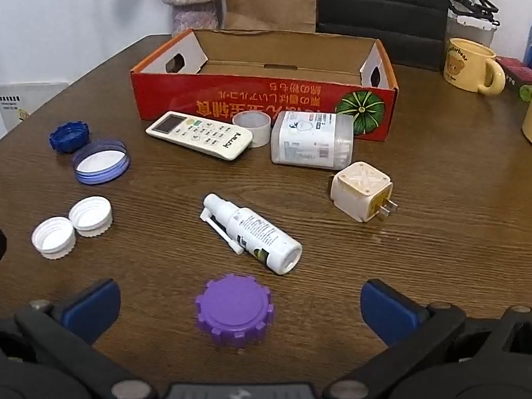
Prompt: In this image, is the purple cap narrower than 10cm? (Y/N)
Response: Y

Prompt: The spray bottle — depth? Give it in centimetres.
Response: 27.5cm

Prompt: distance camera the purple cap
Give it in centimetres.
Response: 23.9cm

